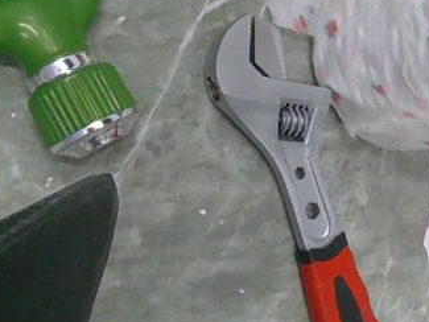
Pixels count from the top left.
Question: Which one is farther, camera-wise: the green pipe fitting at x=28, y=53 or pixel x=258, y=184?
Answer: Pixel x=258, y=184.

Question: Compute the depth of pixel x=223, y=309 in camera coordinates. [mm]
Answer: Approximately 285 mm.

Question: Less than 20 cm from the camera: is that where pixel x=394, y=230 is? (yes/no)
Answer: No.

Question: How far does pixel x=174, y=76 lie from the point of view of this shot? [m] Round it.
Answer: Approximately 0.28 m.

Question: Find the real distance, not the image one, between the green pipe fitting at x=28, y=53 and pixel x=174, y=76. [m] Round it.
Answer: Approximately 0.07 m.

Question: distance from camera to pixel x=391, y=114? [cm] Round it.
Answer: Approximately 26 cm.

